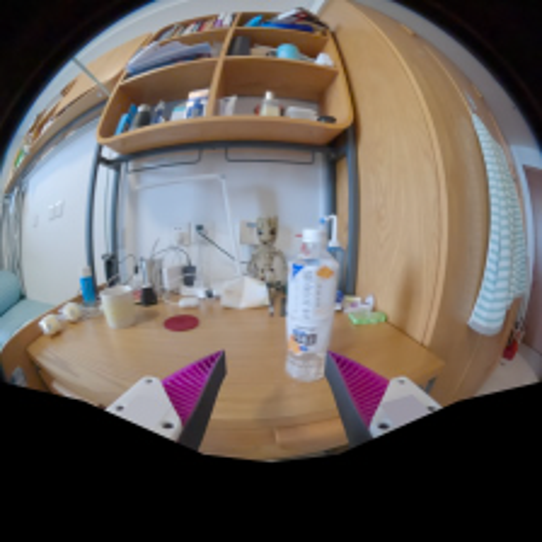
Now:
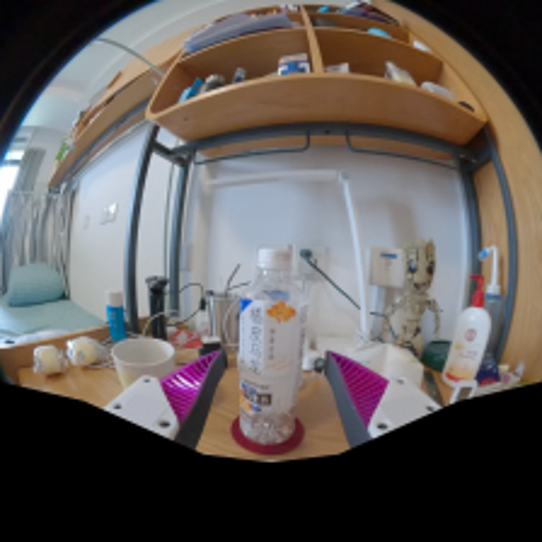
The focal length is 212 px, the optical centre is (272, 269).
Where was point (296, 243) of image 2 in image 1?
[193, 221]
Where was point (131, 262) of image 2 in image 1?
[91, 246]
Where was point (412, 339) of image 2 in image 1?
[265, 275]
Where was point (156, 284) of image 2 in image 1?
[108, 258]
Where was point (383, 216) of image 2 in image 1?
[252, 199]
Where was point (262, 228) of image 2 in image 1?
[171, 213]
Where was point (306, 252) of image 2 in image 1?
[199, 227]
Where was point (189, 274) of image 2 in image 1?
[124, 250]
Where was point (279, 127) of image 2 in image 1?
[182, 145]
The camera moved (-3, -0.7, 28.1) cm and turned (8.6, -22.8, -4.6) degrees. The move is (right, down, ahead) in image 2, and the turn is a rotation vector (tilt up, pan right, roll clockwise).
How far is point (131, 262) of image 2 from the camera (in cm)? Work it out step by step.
In image 1: (91, 246)
Lens distortion: too large to triangulate
Depth by eye: about 39.9 cm
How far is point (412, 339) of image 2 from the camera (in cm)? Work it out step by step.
In image 1: (265, 275)
Lens distortion: too large to triangulate
Depth by eye: about 31.0 cm
